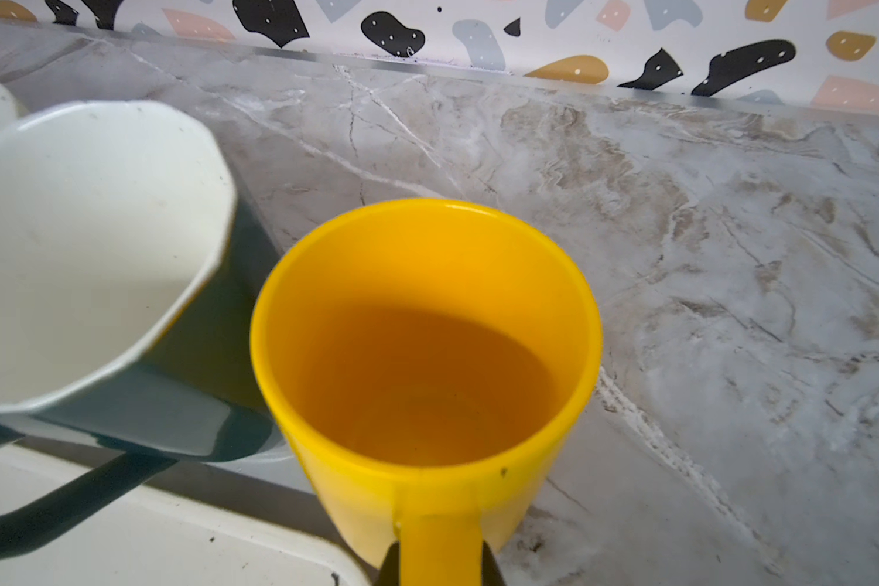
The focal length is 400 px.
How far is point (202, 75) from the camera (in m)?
0.293
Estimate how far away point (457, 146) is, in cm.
25.4
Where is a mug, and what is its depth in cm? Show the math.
Pixel: (81, 256)
Opposite edges: (76, 103), (83, 519)
Size in pixels = sqrt((83 - 76)^2 + (519 - 103)^2) = 416 px
Physical size ≈ 11.7 cm
Distance = focal length * physical size / size in pixels = 400 * 11.7 / 416 = 11.2 cm
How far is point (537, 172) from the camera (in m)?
0.243
